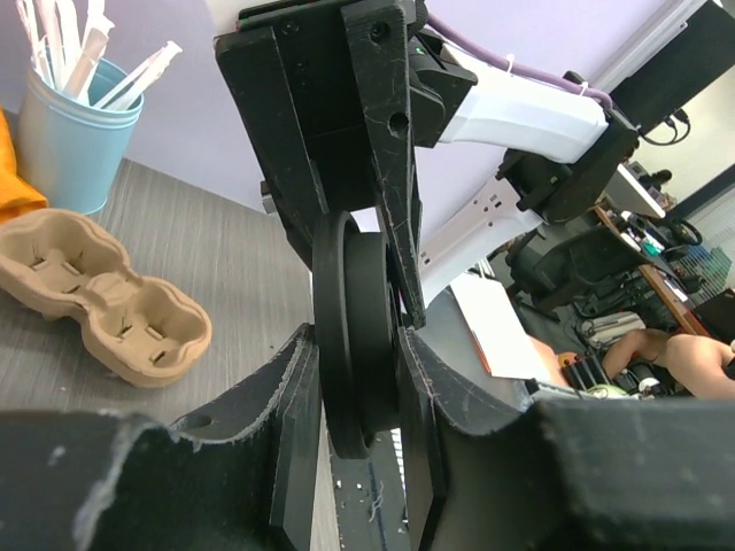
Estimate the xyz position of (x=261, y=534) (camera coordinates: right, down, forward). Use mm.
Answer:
(-16, 38, 66)

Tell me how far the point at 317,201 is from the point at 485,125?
21.3 cm

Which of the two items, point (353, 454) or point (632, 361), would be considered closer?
point (353, 454)

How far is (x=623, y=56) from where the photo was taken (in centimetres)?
73.7

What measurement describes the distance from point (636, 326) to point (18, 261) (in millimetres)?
4092

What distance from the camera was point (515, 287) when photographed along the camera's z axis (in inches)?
117.64

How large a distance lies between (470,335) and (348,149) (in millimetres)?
776

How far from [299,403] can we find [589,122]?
401 mm

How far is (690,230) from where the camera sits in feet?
11.180

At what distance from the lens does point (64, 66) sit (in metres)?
0.452

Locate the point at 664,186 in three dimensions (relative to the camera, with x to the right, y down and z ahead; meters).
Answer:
(2.433, -0.752, 3.672)

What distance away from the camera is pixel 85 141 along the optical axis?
1.542 ft

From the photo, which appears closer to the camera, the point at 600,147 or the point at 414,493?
the point at 414,493

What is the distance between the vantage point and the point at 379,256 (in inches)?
5.56

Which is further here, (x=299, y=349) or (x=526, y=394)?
(x=526, y=394)

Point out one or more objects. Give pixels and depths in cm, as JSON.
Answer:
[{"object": "black lid", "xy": [350, 299], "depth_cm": 13.2}]

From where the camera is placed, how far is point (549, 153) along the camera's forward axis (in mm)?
407

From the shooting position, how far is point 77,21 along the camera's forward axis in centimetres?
47.1
